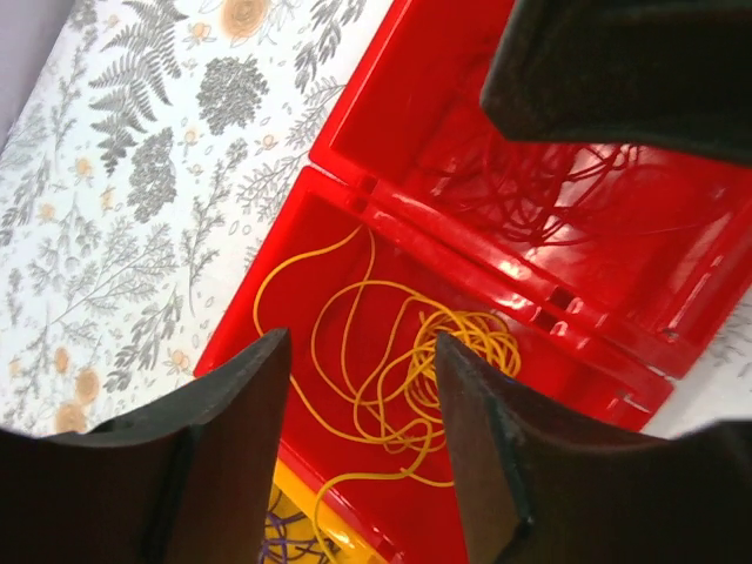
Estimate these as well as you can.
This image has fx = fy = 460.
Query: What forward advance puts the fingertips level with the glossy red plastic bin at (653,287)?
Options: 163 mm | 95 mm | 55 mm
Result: 55 mm
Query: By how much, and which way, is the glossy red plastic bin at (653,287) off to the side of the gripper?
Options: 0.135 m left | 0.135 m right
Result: 0.135 m right
